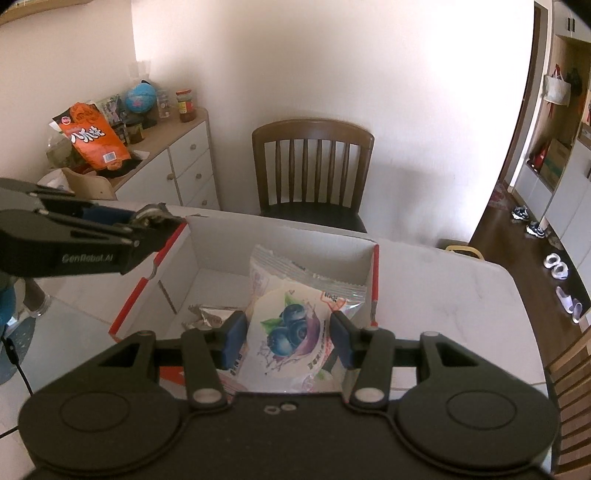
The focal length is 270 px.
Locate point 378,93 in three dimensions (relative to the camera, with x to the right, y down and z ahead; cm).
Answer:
(32.3, -58.2, 85.1)

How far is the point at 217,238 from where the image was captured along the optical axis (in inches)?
15.86

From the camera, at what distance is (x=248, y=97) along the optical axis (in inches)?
37.94

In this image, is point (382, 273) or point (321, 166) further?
point (321, 166)

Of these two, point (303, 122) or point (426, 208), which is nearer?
point (303, 122)

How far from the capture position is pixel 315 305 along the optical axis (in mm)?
145

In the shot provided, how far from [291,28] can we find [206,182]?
0.74 meters

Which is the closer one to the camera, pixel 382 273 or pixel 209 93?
pixel 382 273

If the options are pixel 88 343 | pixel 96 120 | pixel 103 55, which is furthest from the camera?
pixel 103 55

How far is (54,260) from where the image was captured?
0.09 m

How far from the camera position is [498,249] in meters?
1.66

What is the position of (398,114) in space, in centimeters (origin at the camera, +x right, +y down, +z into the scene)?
(40.5, -51.9, 88.8)

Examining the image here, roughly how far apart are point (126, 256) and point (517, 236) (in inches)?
101.47

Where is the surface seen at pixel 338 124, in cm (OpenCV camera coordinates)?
(17.6, -47.2, 93.3)

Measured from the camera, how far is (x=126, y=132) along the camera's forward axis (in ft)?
2.68

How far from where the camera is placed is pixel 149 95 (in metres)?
0.91

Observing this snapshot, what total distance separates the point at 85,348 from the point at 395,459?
47.0 centimetres

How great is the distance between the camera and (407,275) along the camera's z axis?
44.7 centimetres

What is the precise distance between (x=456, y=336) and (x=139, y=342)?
43.0 centimetres

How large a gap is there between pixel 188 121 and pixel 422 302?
1.07m

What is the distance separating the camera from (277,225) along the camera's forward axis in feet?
1.21

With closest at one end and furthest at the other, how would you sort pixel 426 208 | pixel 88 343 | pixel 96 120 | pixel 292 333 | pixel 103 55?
pixel 292 333 → pixel 88 343 → pixel 96 120 → pixel 103 55 → pixel 426 208

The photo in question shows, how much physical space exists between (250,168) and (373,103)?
61.1 cm
